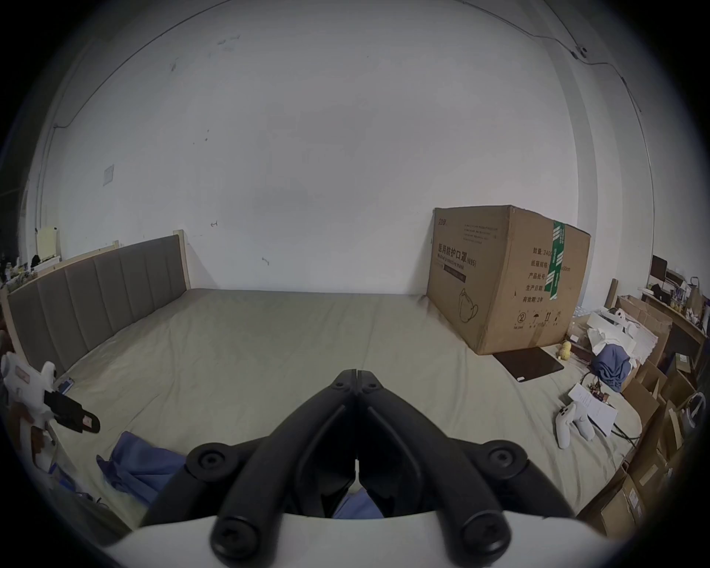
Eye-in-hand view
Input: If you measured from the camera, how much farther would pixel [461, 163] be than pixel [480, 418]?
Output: From the viewpoint, pixel [461, 163] is farther than pixel [480, 418] by approximately 60.2 cm.
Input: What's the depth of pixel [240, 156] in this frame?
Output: Pixel [240, 156] sits 91.7 cm from the camera.
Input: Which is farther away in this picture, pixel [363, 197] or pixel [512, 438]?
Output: Of pixel [363, 197] and pixel [512, 438], the one farther from the camera is pixel [363, 197].
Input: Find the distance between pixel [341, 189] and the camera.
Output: From where the picture was taken, pixel [341, 189] is about 101.0 cm away.
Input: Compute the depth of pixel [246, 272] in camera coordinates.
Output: Looking through the camera, pixel [246, 272] is about 112.1 cm away.
